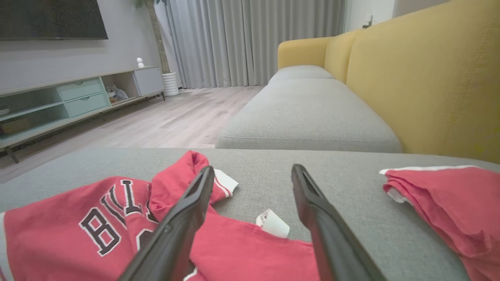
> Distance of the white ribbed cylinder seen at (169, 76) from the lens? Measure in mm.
3064
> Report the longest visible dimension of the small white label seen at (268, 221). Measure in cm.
3.6
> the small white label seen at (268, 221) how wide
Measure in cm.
1.9
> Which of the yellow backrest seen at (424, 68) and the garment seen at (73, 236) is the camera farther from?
yellow backrest
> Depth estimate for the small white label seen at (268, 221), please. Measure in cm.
19.6
